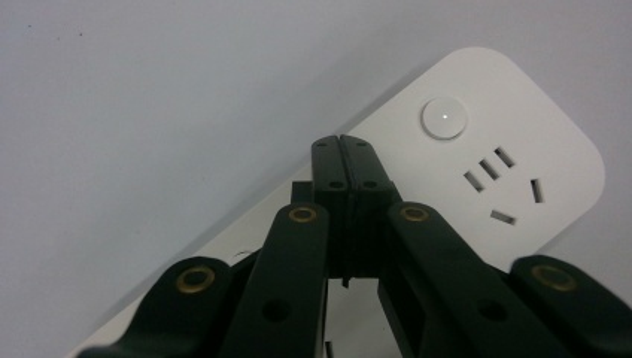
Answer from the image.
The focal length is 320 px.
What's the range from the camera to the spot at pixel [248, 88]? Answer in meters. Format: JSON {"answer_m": 0.153}
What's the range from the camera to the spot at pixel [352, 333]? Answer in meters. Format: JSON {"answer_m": 0.104}
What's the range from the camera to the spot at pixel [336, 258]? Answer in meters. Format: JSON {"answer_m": 0.084}
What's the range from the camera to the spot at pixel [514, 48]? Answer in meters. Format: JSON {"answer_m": 0.142}
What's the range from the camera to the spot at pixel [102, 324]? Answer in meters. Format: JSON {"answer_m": 0.145}
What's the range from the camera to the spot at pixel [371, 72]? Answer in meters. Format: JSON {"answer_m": 0.148}
